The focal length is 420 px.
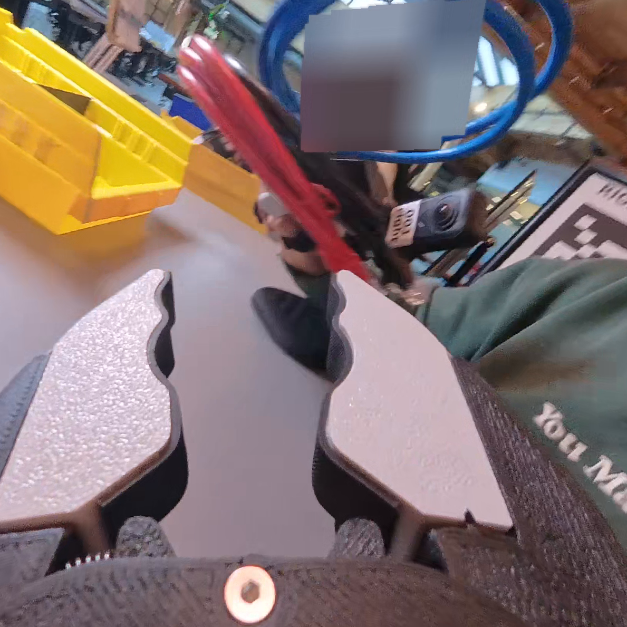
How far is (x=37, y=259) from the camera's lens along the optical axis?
0.298m

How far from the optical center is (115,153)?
490 millimetres

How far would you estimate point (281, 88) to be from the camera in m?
0.185

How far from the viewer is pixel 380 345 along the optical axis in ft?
0.325

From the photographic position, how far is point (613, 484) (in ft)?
0.958

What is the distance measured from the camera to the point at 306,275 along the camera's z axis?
40.3 cm

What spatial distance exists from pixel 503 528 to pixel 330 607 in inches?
1.18

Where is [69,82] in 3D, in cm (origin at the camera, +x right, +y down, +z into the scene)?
(-29.6, -28.2, 47.0)

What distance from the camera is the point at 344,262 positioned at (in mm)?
249

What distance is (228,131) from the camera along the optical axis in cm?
16.3

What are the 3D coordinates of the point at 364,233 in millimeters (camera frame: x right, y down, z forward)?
(39, -68, 362)

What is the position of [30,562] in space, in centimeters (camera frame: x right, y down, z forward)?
(-3.7, 3.3, 5.2)

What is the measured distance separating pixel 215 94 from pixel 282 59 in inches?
1.42

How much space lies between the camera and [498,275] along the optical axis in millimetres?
495
